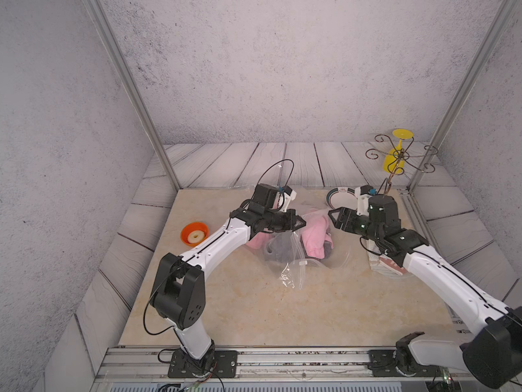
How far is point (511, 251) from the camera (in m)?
0.734
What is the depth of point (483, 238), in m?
0.833
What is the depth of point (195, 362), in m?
0.632
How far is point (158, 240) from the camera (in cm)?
105.0
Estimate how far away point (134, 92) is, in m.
0.882
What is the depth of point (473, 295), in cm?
44.7
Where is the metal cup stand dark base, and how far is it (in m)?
(401, 155), 0.903 m
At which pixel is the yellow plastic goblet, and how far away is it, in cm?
(394, 162), 89.9 cm
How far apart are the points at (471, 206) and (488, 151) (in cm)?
19.7
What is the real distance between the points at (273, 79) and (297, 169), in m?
0.431
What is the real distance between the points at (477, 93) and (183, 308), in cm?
111.0
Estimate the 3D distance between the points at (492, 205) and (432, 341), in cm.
50.9
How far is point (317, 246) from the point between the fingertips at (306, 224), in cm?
10.2
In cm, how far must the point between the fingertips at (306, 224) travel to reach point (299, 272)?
16.2
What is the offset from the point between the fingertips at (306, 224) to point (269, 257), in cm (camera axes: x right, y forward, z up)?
-12.8, 4.2, -11.9
